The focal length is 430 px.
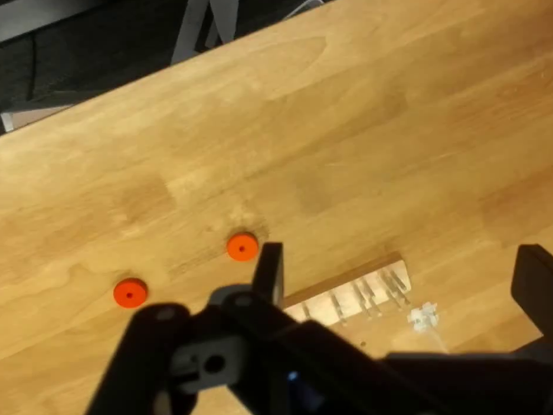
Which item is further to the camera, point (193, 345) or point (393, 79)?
point (393, 79)

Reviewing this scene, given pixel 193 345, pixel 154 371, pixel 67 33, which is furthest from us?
pixel 67 33

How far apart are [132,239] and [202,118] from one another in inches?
6.42

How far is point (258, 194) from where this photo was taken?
1.706 ft

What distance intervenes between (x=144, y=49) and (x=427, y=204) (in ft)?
2.89

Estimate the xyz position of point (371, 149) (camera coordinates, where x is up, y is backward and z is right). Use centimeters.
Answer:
(7.2, -52.2, 11.7)

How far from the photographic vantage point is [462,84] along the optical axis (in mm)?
510

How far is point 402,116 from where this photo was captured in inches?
20.20

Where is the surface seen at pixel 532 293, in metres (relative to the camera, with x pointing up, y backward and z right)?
(-0.029, -0.139, 0.087)

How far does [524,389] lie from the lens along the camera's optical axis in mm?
82

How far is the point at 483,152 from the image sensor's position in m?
0.55

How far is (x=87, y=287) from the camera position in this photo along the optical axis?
529 mm

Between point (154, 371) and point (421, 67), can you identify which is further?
point (421, 67)

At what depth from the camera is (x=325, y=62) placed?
479mm

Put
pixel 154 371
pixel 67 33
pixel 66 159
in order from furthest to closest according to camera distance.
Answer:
pixel 67 33 > pixel 66 159 > pixel 154 371

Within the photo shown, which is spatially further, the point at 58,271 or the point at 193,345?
the point at 58,271

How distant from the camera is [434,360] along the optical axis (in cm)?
9.2

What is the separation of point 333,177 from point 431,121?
0.14 metres

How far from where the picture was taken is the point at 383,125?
0.51 meters

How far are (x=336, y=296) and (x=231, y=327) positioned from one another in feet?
1.58

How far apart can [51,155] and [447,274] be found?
1.708 feet

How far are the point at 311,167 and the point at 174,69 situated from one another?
0.18 meters

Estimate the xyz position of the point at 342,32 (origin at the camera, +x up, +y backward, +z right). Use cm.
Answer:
(19.2, -47.0, 7.2)
